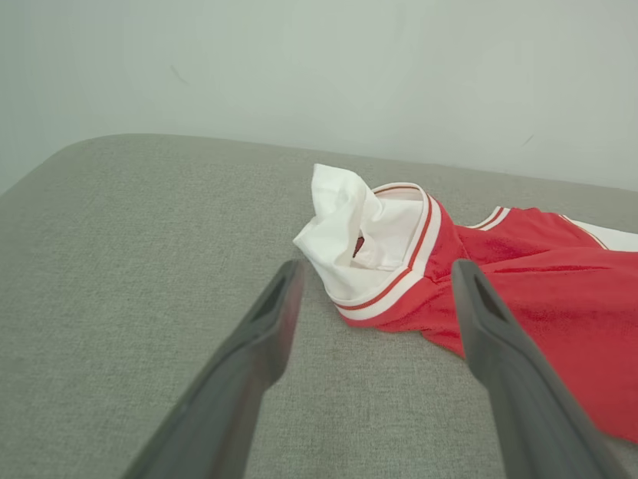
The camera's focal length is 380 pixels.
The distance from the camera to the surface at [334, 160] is 17.6 inches.
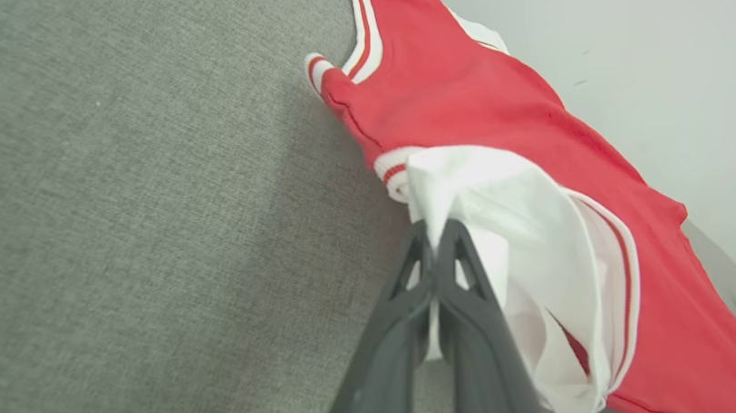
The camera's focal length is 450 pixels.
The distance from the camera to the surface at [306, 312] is 6.0 inches.
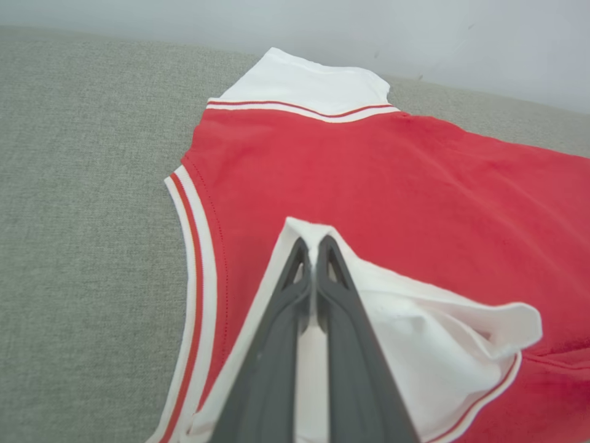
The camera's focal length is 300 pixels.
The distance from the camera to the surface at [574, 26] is 15.0 inches.
